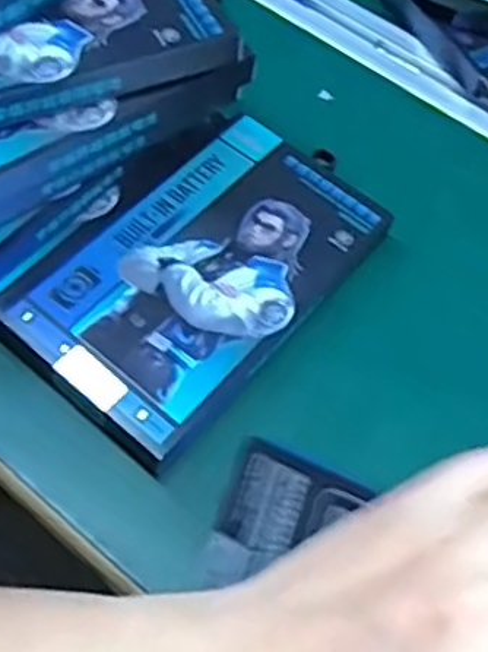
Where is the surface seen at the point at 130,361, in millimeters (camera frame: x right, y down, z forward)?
(-46, 14, 343)

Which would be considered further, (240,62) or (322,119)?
(322,119)

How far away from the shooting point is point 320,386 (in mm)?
373

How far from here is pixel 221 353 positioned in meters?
0.349

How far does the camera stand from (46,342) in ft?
1.120

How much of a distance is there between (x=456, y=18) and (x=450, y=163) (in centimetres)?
8.9

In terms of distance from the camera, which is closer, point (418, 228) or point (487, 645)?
point (487, 645)

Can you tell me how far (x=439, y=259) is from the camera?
0.410 m

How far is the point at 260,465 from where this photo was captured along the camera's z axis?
0.904 feet

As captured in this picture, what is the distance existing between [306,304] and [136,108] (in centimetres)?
11.0

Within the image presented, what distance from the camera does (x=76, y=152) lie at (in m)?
0.340

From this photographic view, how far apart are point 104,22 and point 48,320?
0.125 meters

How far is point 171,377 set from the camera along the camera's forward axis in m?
0.341

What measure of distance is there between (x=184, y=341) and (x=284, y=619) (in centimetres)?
16.2

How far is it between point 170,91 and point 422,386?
169mm

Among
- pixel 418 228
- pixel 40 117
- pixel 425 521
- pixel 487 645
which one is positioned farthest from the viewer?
pixel 418 228

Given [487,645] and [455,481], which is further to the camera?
[455,481]

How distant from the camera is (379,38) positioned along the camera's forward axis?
0.492m

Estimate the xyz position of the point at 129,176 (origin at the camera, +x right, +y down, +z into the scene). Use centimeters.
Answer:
(-5.3, -6.9, 38.6)

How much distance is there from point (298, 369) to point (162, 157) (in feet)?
0.388

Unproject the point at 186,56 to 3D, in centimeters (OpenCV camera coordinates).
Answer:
(-2.4, -11.1, 34.6)

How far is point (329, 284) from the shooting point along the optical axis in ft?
1.256

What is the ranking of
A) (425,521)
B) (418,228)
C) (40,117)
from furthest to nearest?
(418,228) > (40,117) > (425,521)
